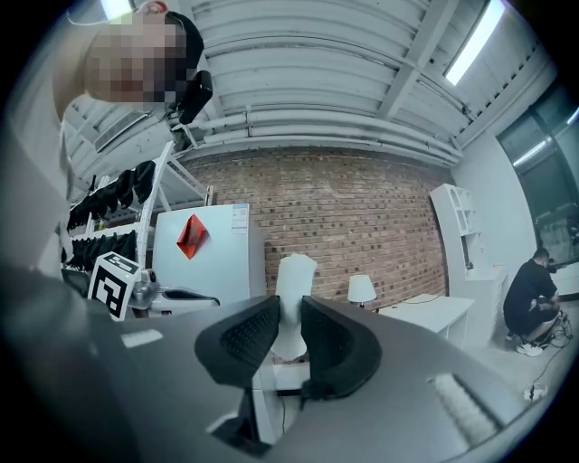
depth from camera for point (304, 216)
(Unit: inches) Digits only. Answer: 48.3
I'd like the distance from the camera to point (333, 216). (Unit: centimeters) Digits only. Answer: 123.5
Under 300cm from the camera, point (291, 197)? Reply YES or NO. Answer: YES
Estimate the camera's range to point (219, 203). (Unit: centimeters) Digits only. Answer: 124.7
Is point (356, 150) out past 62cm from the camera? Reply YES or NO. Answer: YES
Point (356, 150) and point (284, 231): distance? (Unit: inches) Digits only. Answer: 53.1
